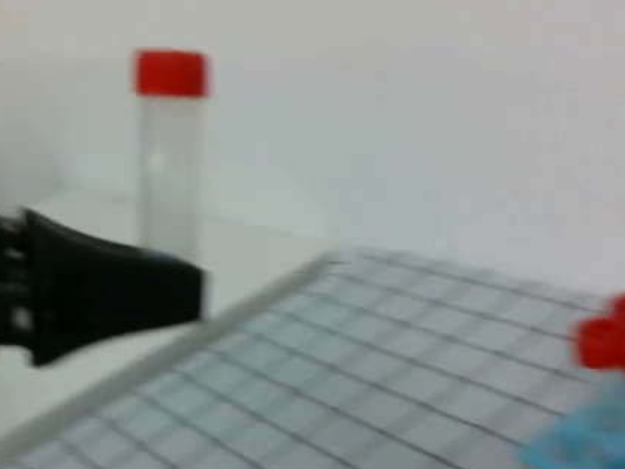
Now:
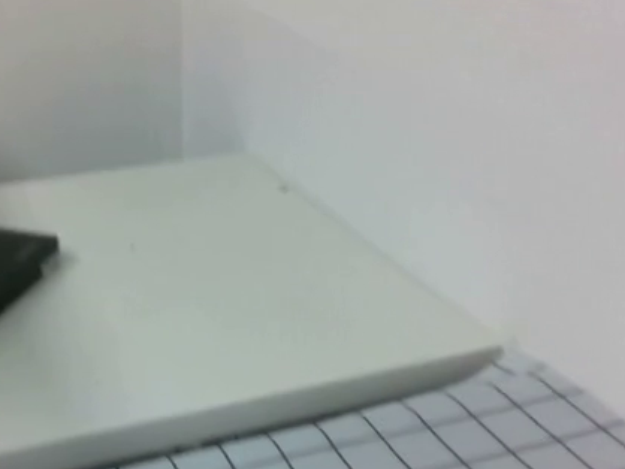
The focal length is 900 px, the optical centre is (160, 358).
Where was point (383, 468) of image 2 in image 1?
[268, 356]
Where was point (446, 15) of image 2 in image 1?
[190, 0]
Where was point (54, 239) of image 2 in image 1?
out of view
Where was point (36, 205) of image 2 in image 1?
out of view
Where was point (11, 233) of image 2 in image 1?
out of view
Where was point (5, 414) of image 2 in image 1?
out of view
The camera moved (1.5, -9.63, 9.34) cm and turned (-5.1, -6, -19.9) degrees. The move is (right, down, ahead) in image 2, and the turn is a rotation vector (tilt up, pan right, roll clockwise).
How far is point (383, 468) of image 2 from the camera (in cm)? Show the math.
Same point in image 1: (268, 356)
Lens distortion: small
Without the rotation = (268, 356) rotated by (5.1, 6, 19.9) degrees = (372, 331)
Parallax in y = 331 - 468 = -137 px
Pixels from centre = 331 - 358 = -27 px
Depth = (focal length × move down - pixels from centre × move ahead) / parallax = (900 × (-9.63) - (-27) × 9.34) / (-137) = (-8667 - (-252.18)) / (-137) = -8414.82 / (-137) = 61.4 cm
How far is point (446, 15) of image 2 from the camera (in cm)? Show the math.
Same point in image 1: (190, 0)
Lens distortion: small
Without the rotation = (190, 0) rotated by (5.1, 6, 19.9) degrees = (428, -51)
Parallax in y = -51 - 15 = -66 px
Pixels from centre = -51 - 358 = -409 px
Depth = (focal length × move down - pixels from centre × move ahead) / parallax = (900 × (-9.63) - (-409) × 9.34) / (-66) = (-8667 - (-3820.06)) / (-66) = -4846.94 / (-66) = 73.4 cm
